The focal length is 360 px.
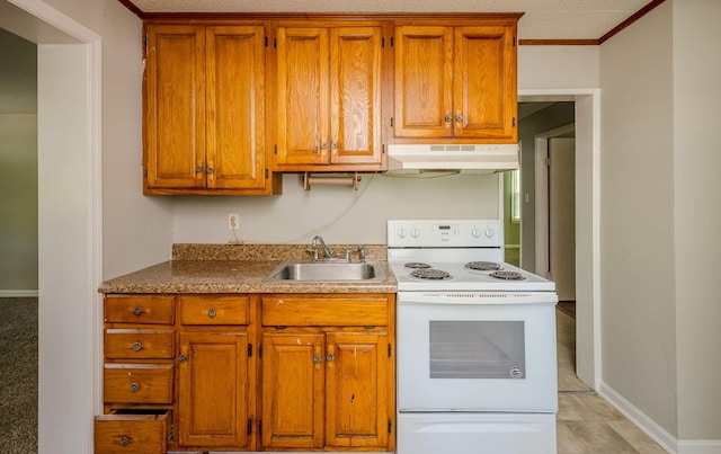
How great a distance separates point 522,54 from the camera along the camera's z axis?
235 cm

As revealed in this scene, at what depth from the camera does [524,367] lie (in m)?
1.62

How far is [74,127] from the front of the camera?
159 cm

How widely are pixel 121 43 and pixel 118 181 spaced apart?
69 cm

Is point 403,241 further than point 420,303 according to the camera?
Yes

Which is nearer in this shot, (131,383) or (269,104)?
(131,383)

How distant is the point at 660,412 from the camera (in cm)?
186

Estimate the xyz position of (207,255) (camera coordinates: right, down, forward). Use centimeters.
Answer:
(-97, 18, 230)

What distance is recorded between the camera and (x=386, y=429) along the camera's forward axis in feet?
5.37

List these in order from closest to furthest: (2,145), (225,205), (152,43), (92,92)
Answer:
(92,92)
(152,43)
(225,205)
(2,145)

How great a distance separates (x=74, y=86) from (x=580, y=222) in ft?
9.62

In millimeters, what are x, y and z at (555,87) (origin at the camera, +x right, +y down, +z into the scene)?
(1255, -897, 2336)

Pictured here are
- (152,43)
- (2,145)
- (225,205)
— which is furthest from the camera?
(2,145)

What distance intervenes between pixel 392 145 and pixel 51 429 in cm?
207

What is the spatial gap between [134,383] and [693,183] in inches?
109

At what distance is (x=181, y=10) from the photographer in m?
1.94

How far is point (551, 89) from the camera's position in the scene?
7.68 feet

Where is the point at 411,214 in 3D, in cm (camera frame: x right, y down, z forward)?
(33, -8, 234)

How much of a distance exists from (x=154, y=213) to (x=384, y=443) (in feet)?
5.71

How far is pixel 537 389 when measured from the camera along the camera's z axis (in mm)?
1612

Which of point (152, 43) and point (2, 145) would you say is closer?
point (152, 43)

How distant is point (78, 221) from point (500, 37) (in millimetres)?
2274

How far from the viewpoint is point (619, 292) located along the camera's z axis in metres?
2.18
